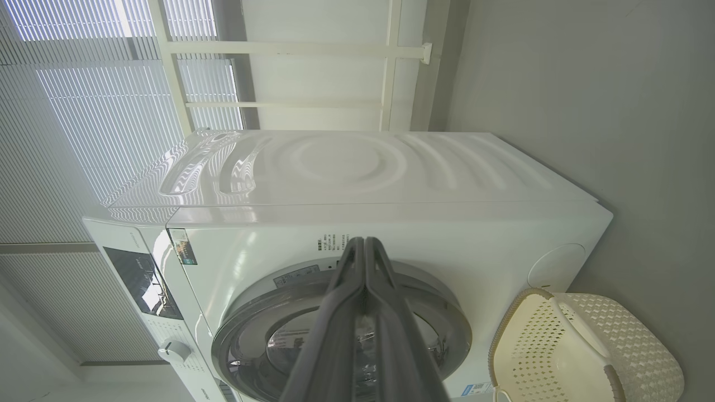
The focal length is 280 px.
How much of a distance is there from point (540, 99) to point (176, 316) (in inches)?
36.01

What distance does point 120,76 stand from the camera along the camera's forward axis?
122.5 cm

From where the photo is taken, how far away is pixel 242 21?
1103 mm

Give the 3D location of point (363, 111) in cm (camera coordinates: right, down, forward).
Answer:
(3.3, -53.1, 129.7)

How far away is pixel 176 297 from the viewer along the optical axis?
1.476 feet

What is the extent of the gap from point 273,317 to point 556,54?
794 mm

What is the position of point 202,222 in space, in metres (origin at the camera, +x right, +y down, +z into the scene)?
(-0.216, -0.001, 0.384)

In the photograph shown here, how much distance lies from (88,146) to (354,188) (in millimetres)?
1662

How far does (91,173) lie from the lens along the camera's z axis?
1435 millimetres

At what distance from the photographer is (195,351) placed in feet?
1.830

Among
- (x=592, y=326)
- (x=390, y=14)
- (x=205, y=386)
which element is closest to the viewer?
(x=592, y=326)

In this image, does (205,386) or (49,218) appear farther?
(49,218)

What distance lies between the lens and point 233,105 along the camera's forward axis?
1.242 metres

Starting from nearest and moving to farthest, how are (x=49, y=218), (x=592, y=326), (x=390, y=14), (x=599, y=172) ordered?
(x=592, y=326), (x=599, y=172), (x=390, y=14), (x=49, y=218)

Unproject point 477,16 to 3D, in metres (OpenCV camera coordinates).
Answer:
(0.413, -0.701, 0.902)

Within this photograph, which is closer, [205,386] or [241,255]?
[241,255]

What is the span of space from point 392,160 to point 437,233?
257 millimetres

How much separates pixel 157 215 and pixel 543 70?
841 millimetres

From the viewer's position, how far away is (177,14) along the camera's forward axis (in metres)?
1.065

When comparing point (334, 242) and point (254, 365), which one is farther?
point (254, 365)

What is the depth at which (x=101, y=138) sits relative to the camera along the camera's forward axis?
4.433 ft

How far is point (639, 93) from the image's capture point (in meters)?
0.411

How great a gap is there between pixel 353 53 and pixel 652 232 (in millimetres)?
1143
